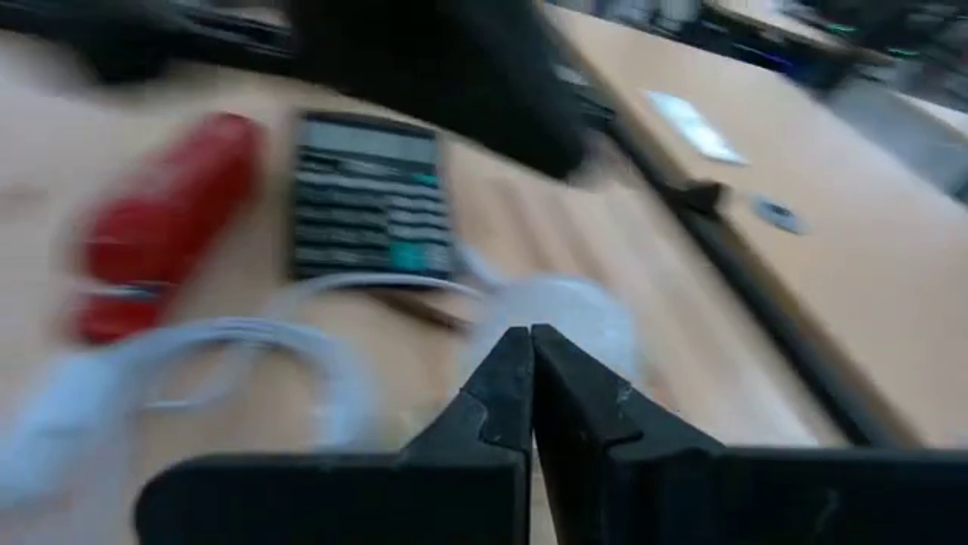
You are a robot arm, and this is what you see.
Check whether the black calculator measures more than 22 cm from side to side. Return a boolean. false
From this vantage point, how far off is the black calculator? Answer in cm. 35.2
